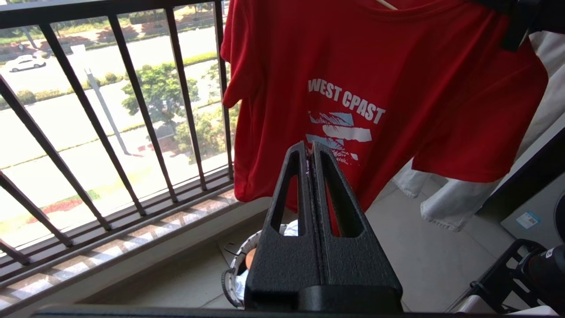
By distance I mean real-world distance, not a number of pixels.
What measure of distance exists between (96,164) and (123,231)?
0.248 m

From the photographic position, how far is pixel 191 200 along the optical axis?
1.020 meters

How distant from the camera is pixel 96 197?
2.704ft

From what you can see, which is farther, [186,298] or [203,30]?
[186,298]

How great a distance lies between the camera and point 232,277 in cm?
88.0

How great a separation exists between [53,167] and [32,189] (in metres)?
0.073

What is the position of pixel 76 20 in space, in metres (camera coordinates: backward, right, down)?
(-0.548, -0.402, -0.271)

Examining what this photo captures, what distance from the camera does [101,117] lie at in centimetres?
68.5

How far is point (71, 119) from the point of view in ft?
2.105

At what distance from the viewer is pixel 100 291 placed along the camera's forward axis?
921 millimetres

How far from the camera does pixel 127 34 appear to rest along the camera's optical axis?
2.001 feet

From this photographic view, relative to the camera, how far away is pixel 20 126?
60.7 centimetres

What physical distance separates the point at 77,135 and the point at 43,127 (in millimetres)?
66

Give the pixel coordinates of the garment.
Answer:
(352,66)

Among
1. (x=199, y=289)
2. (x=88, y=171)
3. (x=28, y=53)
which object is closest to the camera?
(x=28, y=53)

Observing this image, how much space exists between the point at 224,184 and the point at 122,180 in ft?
1.167

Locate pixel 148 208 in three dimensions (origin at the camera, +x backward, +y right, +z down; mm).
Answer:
(-940, -452, 148)

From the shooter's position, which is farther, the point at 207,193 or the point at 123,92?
the point at 207,193
